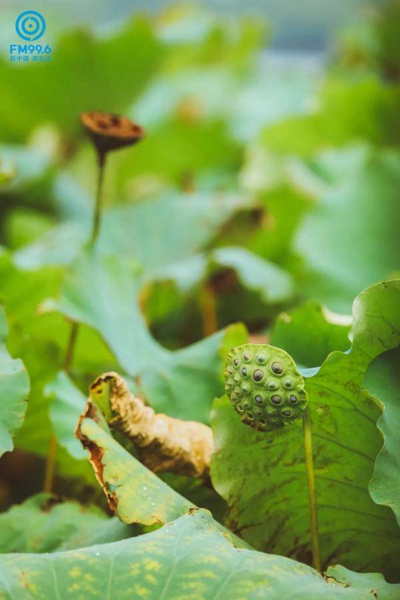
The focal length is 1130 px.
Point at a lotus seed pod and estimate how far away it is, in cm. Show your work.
Location: (265, 386)
Edge pixels: (238, 346), (289, 423)
Apparent span = sqrt((289 - 238)**2 + (423 - 346)**2) = 92 px
Real span ~ 9.2 cm
Distance from the camera = focal length * real span / apparent span = 1130 * 9.2 / 92 = 113.0 cm
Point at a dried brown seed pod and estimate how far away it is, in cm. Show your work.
Location: (111, 131)
Edge pixels: (82, 123), (143, 137)
Apparent span = sqrt((143 - 82)**2 + (137 - 123)**2) = 63 px
Real span ~ 7.7 cm
Distance from the camera = focal length * real span / apparent span = 1130 * 7.7 / 63 = 138.1 cm
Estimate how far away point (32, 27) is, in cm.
176.8
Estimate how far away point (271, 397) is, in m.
1.13
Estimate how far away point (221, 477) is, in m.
1.25
